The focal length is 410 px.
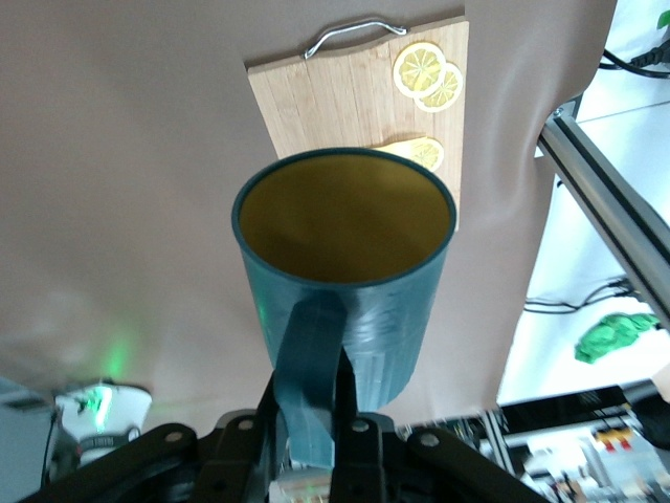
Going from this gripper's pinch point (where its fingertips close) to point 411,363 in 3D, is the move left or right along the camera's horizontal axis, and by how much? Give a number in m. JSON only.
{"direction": "right", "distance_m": 0.042}

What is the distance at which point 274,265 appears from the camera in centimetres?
17.2

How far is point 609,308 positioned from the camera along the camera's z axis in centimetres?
97.1

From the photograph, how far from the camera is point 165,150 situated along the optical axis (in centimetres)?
50.6

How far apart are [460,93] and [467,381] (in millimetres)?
965

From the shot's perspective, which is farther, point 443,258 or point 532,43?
point 532,43

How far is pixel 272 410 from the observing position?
13.0cm

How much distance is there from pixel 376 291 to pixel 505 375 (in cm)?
124.8

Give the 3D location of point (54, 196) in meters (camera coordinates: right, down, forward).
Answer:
(-0.380, -0.080, 0.539)

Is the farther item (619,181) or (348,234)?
(619,181)

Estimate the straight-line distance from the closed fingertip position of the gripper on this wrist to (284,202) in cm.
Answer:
8.5

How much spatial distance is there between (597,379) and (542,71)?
1.245 meters

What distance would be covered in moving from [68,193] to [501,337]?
952mm

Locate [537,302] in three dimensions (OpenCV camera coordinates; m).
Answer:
(0.448, 0.104, 0.907)

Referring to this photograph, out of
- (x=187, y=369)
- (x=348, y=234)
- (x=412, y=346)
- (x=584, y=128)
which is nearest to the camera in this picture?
(x=412, y=346)

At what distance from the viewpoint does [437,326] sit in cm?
93.0

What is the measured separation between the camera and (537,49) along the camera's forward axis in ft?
1.485

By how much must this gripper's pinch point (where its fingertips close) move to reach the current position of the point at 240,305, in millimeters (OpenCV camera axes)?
(-179, 33, 619)

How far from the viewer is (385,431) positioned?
124mm

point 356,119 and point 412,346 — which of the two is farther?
point 356,119

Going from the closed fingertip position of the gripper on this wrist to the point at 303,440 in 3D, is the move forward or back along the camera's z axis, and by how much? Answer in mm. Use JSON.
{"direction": "back", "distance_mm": 34}

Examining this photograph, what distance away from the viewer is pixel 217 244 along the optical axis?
2.122 ft

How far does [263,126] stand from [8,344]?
71.8 cm

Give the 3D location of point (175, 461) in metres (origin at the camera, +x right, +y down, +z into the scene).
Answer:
(-0.042, 0.053, 0.104)

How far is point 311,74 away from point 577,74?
0.315 metres

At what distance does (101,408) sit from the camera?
947 mm

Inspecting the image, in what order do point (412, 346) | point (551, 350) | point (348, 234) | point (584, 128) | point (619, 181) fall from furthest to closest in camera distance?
point (551, 350), point (584, 128), point (619, 181), point (348, 234), point (412, 346)
